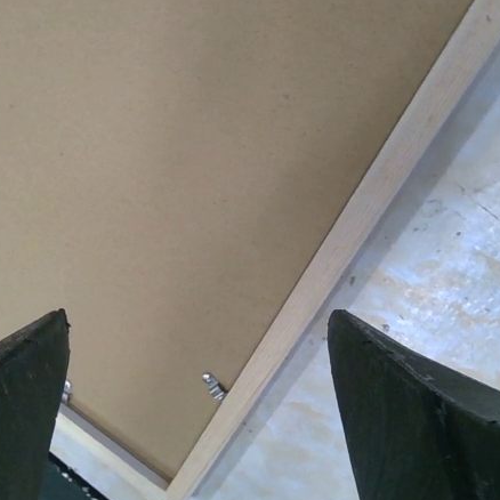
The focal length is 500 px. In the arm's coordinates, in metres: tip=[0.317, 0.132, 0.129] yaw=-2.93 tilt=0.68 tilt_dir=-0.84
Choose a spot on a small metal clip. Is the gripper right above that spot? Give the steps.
Small metal clip: at (209, 378)
Going straight down, the gripper lands at: (282, 238)
Offset right in the image ≈ -0.040 m
Offset up in the image ≈ -0.090 m
Image right, in the arm's axes = (cos(yaw), sin(yaw)) = (cos(-2.93), sin(-2.93)) = (-0.978, -0.210)
Image up, in the arm's axes = (-sin(yaw), cos(yaw)) = (0.210, -0.978)
Move = offset right × image right + offset up × image up = -0.040 × (-0.978, -0.210) + (-0.090) × (0.210, -0.978) = (0.020, 0.096) m
New position = tip + move = (0.317, 0.132) + (0.020, 0.096) = (0.337, 0.228) m
Length of the move = √(0.020² + 0.096²) = 0.098 m
Lined up (within 0.02 m)? 0.098 ≥ 0.02, so no
